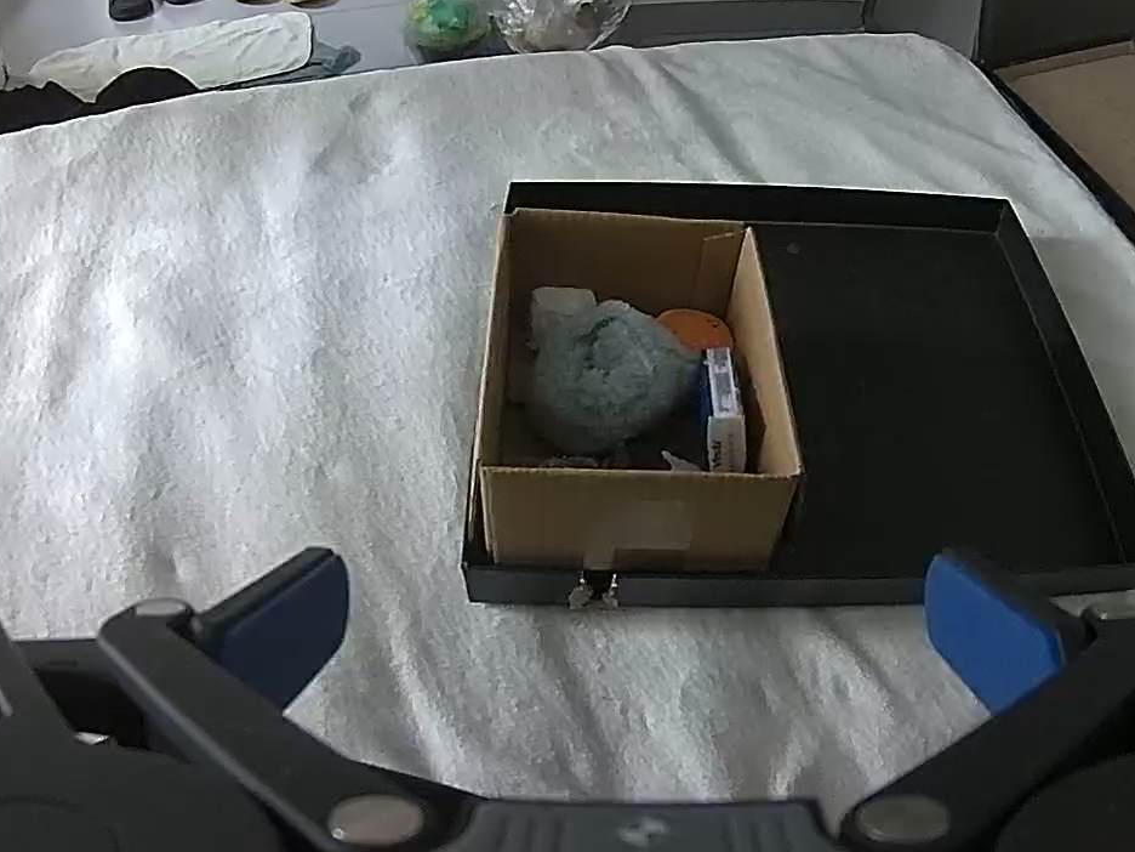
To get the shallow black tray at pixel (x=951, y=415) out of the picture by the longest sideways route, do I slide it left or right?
Left.
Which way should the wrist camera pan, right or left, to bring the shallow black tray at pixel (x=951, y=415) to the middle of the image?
Right.
